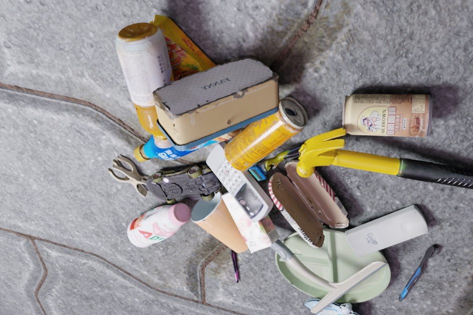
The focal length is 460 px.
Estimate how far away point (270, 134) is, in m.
0.704
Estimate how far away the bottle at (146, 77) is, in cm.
67.5
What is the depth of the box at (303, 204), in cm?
79.2
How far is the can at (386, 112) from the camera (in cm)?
64.5
